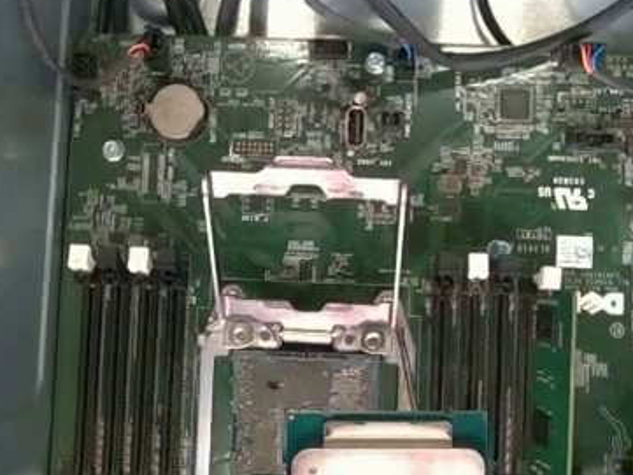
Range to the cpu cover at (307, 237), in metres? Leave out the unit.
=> 0.252
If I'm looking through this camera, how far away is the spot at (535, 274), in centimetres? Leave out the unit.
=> 24.6
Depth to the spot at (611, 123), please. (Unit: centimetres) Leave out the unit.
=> 24.8
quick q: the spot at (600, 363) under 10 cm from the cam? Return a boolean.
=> false
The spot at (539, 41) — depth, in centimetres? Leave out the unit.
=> 24.3
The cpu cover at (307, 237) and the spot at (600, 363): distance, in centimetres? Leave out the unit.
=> 11.4
